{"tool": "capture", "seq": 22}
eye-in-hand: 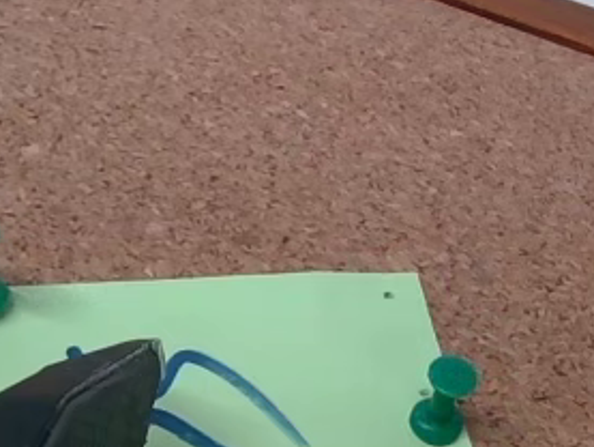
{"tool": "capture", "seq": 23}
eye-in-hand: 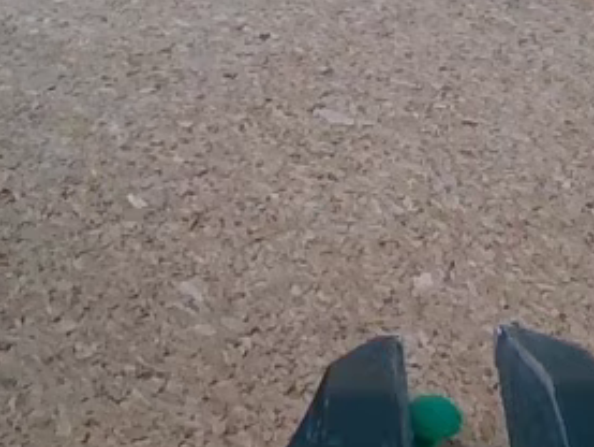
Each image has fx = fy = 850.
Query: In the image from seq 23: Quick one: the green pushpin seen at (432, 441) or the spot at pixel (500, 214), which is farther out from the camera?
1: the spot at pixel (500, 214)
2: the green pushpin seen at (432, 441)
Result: 1: the spot at pixel (500, 214)
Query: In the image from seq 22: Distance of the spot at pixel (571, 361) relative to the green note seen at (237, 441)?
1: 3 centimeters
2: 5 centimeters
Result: 2: 5 centimeters
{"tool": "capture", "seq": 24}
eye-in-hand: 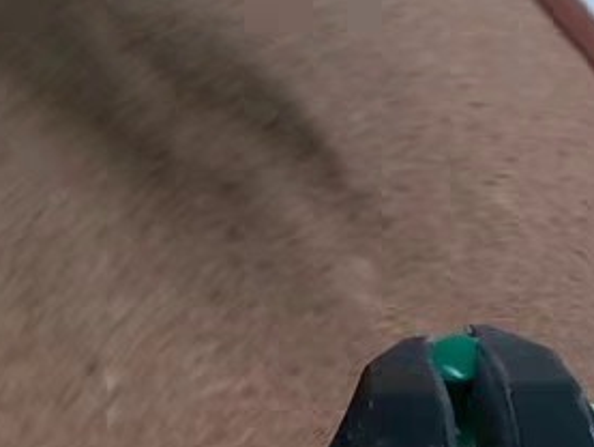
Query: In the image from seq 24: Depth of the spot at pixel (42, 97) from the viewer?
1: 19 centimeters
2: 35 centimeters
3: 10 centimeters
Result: 1: 19 centimeters
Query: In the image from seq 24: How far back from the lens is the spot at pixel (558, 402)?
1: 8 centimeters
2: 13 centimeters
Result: 1: 8 centimeters
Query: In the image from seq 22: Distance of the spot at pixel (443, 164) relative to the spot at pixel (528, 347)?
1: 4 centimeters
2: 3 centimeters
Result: 1: 4 centimeters
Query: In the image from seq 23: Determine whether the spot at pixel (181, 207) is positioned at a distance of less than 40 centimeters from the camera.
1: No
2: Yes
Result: 2: Yes
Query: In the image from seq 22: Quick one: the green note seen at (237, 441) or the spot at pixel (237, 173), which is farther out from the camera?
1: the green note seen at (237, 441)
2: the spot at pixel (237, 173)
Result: 2: the spot at pixel (237, 173)
